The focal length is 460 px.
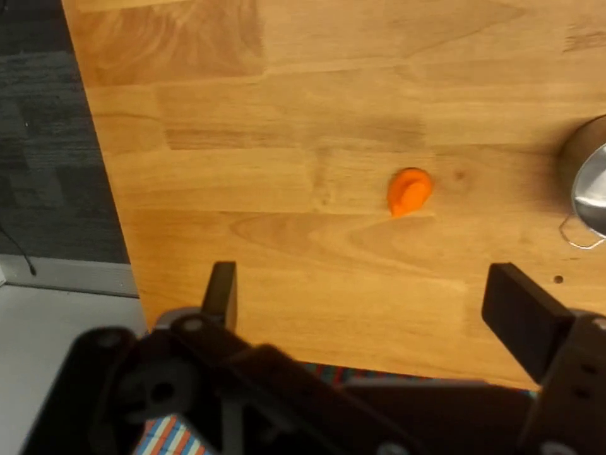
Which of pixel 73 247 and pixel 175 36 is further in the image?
pixel 73 247

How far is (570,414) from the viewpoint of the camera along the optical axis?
8.0 cm

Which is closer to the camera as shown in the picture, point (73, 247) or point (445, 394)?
point (445, 394)

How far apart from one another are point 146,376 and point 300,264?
0.454 meters

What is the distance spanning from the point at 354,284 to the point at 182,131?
0.881 feet

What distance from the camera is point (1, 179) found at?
169.8cm

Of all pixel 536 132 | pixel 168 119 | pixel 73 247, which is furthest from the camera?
pixel 73 247

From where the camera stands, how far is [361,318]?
571 millimetres

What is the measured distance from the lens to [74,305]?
5.968 ft

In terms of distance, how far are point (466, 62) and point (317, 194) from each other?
19.3cm

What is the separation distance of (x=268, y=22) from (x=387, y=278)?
0.990 feet

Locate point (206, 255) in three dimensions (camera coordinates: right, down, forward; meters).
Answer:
(-0.125, 0.036, 0.591)

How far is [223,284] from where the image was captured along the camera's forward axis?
13.5 centimetres

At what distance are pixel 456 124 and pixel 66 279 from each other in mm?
1817

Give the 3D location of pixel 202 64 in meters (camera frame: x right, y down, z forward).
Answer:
(-0.107, -0.173, 0.486)

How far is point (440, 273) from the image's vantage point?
51.9cm

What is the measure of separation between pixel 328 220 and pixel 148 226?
0.241m

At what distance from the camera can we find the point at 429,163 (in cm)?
47.0

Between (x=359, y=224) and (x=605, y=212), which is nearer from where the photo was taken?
(x=605, y=212)

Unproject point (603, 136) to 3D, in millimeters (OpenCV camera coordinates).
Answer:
(236, -71, 382)

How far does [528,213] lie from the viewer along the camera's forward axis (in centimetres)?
46.8

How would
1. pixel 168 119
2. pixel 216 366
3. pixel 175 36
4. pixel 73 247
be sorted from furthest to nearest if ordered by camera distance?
pixel 73 247, pixel 168 119, pixel 175 36, pixel 216 366

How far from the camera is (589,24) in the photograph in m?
0.392
